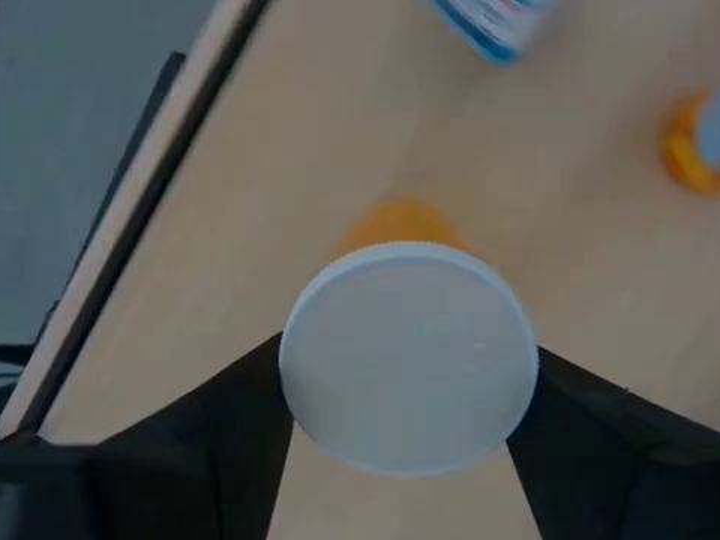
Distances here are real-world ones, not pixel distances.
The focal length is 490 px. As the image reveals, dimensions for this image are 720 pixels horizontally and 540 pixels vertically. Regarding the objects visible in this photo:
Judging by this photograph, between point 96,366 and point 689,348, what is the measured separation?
0.839ft

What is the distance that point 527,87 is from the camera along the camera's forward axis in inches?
6.49

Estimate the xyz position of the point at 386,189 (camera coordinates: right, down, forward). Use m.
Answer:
(0.009, -0.029, 0.176)

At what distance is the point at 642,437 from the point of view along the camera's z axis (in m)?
0.06

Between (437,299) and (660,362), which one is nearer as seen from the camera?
(437,299)

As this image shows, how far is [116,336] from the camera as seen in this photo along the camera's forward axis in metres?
0.20

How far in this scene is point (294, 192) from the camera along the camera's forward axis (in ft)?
0.59

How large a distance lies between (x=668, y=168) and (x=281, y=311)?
145mm

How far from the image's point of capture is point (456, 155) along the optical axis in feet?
0.56

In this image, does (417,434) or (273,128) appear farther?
(273,128)

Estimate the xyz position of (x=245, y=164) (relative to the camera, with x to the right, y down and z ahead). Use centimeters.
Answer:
(-4.3, -4.0, 18.2)

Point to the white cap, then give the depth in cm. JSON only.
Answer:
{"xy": [408, 360], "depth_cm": 8.0}

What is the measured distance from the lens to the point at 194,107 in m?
0.19

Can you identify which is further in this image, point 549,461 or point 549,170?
point 549,170

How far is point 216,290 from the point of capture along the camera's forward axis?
191 mm

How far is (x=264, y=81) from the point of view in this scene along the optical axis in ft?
0.58

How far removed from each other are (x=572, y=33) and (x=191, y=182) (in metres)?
0.14

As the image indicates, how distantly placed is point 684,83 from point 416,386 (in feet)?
0.48
